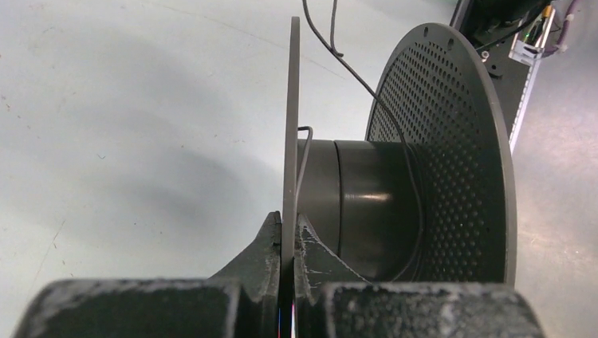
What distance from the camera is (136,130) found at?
1.221ft

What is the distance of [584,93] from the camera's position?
465mm

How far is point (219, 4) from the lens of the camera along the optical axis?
0.409m

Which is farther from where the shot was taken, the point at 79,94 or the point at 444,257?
the point at 79,94

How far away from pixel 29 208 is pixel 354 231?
14.03 inches

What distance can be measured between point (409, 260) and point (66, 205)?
0.350 meters

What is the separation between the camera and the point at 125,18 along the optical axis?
1.277 ft

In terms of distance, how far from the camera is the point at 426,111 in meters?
0.155

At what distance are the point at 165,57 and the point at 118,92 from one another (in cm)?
6.5

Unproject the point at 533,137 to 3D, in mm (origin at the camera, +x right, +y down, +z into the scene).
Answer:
(300, -40, 443)

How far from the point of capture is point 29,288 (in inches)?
13.08

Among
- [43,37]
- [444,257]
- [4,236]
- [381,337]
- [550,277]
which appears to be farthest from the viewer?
[550,277]

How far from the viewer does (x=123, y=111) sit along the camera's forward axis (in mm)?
373

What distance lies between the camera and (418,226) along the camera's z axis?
0.511ft

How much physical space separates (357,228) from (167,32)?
351 millimetres

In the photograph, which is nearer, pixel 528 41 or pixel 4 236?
pixel 4 236

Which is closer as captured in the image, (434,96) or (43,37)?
(434,96)

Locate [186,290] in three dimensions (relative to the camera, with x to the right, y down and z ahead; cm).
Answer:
(-1.1, 1.2, 3.3)

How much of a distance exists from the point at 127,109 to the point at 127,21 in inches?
4.10

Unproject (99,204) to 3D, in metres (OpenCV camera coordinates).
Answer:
(-0.210, 0.037, 0.355)

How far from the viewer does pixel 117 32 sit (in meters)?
0.385

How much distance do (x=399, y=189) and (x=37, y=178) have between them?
370 millimetres

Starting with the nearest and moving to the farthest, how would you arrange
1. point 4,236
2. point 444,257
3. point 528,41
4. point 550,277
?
point 444,257, point 4,236, point 550,277, point 528,41
